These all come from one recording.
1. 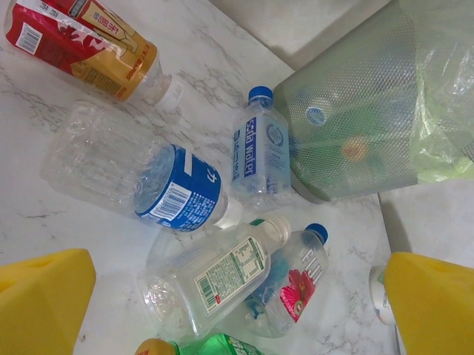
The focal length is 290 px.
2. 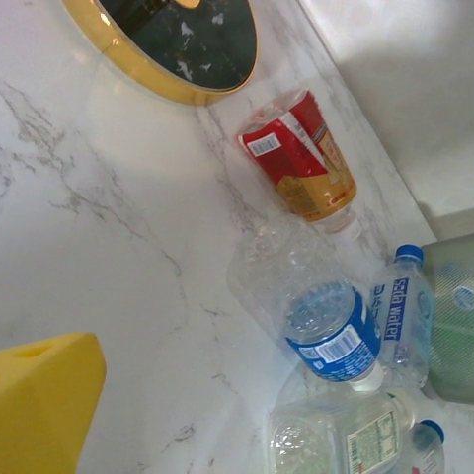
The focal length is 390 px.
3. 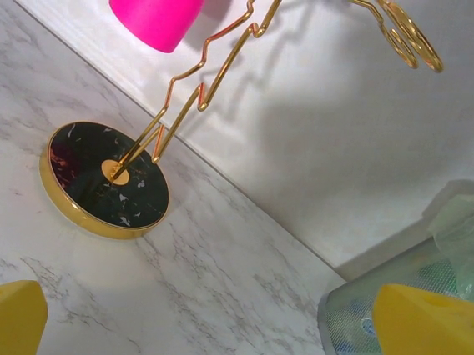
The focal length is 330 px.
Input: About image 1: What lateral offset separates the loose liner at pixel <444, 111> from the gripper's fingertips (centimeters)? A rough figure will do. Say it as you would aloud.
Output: right nineteen centimetres
